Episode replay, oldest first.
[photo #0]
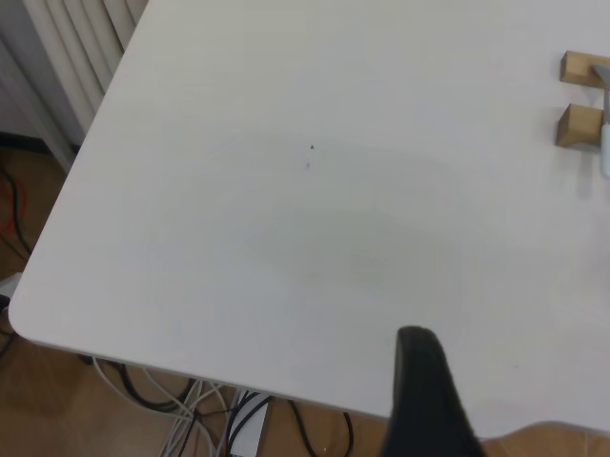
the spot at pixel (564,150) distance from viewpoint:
55.5 cm
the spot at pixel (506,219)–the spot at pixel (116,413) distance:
121.4 cm
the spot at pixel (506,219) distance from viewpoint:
52.3 cm
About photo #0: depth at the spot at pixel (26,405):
145.4 cm
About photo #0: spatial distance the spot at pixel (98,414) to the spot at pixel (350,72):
118.1 cm
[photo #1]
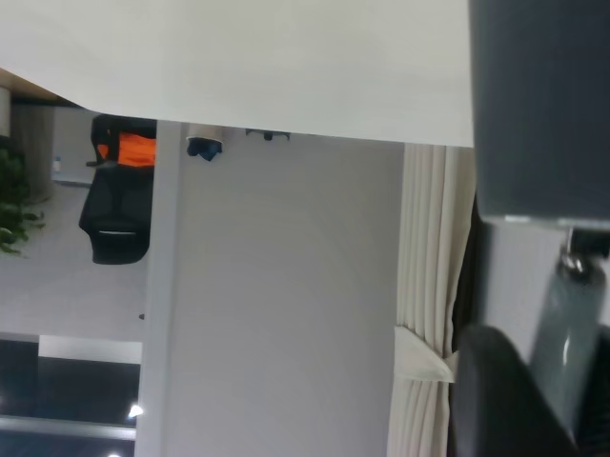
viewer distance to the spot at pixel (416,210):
129.7 cm
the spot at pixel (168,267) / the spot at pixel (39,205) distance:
334.6 cm
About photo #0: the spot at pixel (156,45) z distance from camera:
61.5 cm
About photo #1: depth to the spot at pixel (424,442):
127.1 cm
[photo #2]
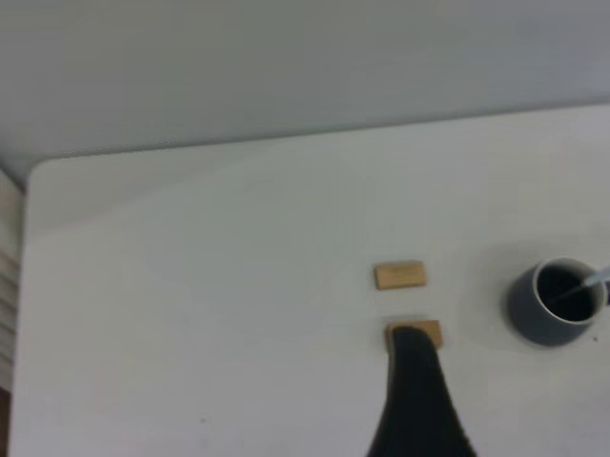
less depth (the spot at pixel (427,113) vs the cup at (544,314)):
The cup at (544,314)
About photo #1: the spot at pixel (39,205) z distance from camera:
444.3 cm
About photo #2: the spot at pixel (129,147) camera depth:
83.0 cm
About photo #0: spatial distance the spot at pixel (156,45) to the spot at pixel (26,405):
117.4 cm
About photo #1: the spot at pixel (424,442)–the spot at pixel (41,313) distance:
397.3 cm
